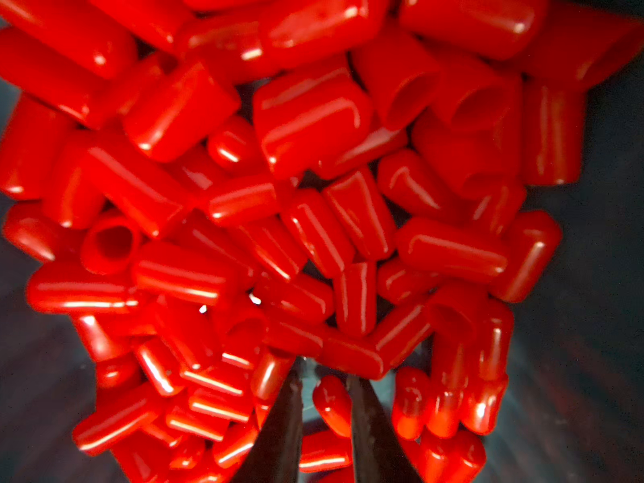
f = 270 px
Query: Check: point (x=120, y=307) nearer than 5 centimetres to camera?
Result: nope
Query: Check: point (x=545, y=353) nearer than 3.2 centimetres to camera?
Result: nope
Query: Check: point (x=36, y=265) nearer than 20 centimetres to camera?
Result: yep
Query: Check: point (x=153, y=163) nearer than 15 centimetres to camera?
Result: yep
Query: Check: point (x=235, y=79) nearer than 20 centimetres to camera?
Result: yep
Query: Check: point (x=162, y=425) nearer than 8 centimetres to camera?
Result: nope
